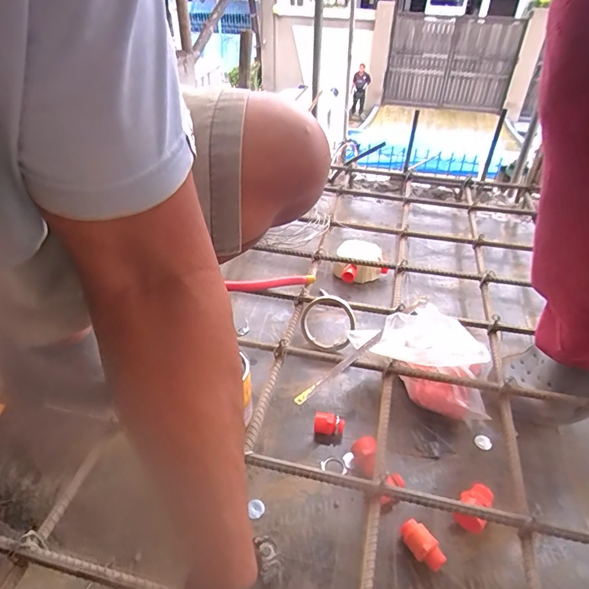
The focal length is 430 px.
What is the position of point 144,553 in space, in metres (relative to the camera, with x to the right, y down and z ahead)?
(-0.163, 0.281, 0.467)

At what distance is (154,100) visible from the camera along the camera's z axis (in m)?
0.22

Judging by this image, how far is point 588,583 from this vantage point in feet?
1.49

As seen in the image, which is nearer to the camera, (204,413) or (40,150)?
(40,150)

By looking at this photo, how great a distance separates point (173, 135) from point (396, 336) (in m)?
0.49

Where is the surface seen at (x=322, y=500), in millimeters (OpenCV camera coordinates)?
(33, 247, 515)

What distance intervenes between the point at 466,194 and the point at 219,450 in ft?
3.46

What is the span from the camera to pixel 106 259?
0.818ft

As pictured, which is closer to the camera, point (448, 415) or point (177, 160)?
point (177, 160)

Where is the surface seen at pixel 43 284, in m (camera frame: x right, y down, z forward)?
(-0.227, -0.009, 0.390)

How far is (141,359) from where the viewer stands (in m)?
0.27

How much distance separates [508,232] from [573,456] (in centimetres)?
66.9

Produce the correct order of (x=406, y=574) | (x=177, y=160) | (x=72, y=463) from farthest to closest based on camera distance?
(x=72, y=463) > (x=406, y=574) > (x=177, y=160)

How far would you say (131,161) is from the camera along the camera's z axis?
0.706 feet

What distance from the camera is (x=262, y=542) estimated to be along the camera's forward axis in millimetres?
327

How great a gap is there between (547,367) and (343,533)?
37.4 cm

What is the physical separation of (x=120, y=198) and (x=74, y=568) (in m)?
0.37

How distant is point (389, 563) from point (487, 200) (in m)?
1.01

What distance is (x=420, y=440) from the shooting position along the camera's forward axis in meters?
0.59

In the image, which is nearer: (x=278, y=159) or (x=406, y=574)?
(x=278, y=159)

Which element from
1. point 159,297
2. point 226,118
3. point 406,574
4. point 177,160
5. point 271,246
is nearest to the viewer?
point 177,160

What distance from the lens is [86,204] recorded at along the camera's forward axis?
21.7cm

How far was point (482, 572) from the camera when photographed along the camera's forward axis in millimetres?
462
